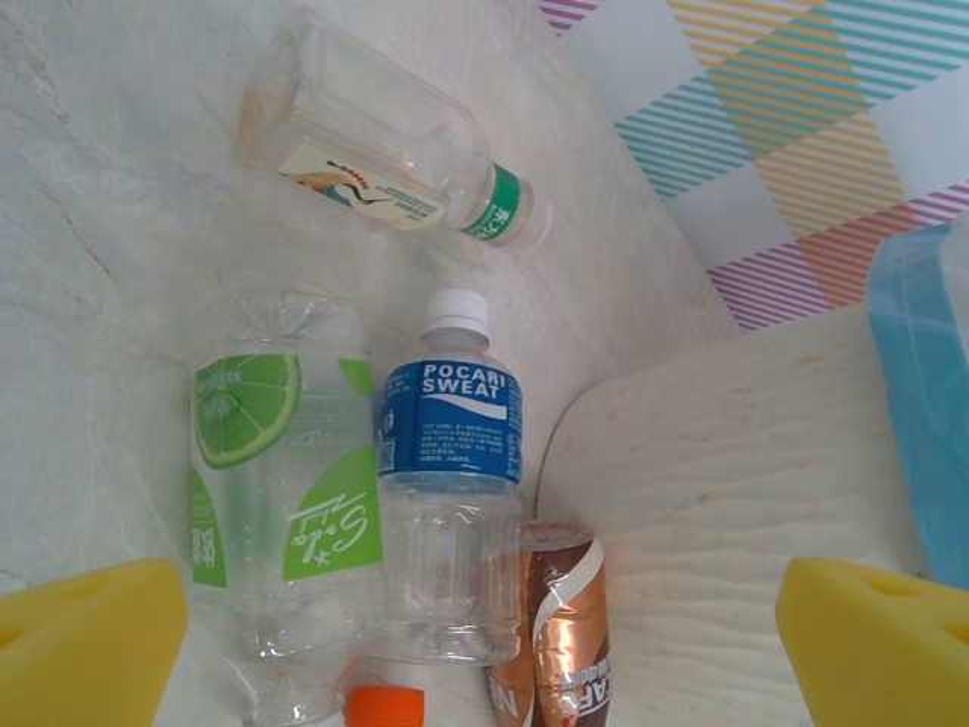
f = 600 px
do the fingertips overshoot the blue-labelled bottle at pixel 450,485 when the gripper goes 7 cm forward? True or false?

false

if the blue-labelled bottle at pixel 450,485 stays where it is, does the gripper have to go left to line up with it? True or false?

true

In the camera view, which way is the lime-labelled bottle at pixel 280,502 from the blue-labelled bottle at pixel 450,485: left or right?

left

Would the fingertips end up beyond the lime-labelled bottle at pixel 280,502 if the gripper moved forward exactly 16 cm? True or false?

true

